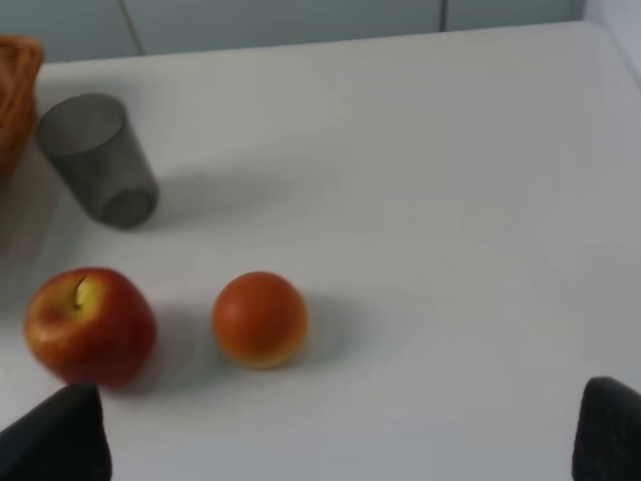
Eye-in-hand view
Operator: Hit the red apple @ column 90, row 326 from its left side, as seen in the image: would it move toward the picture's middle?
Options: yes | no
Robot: yes
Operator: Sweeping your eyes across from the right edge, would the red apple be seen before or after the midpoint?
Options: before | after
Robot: after
